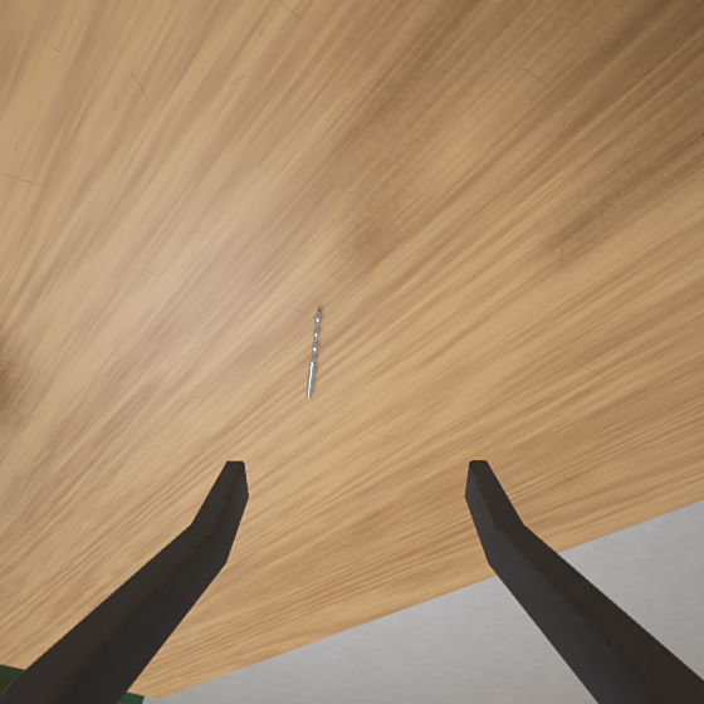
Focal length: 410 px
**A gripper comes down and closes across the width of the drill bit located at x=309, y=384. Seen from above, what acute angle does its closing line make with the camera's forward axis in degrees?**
82°

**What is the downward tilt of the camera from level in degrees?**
52°

